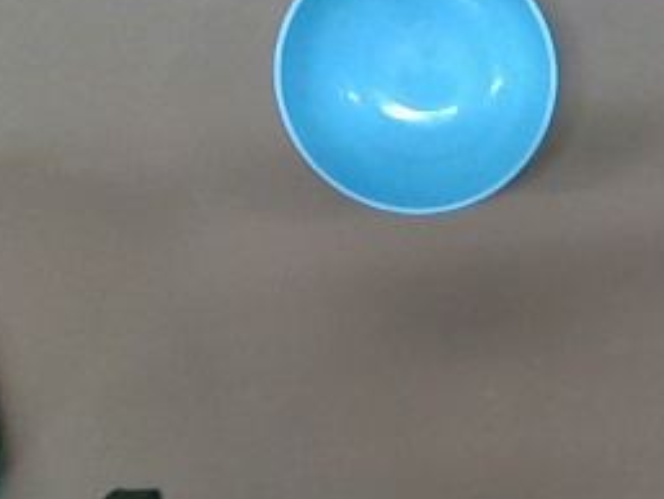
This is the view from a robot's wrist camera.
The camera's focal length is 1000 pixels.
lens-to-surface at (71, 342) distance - 61.2 cm
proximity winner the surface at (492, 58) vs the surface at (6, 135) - the surface at (492, 58)
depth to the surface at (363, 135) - 51.4 cm
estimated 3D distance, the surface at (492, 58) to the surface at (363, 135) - 7.7 cm
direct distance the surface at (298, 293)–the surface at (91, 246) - 11.7 cm
